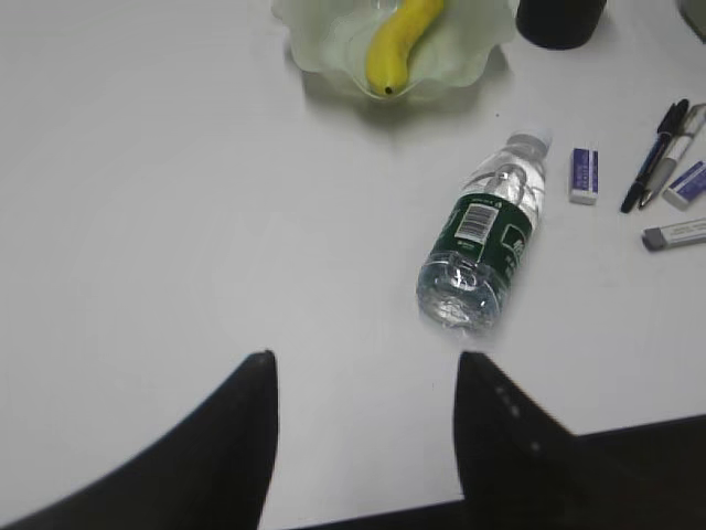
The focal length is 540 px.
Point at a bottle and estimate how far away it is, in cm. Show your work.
Pixel: (485, 245)
Edges: (450, 215), (526, 247)
Size in the image = √((526 − 450)² + (247 − 215)²) = 82 px
Actual size ≈ 5.6 cm
Distance from the camera = focal length × actual size / size in the image = 540 × 5.6 / 82 = 36.9 cm
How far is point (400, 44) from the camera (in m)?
0.476
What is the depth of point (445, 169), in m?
0.461
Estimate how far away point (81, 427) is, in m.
0.353
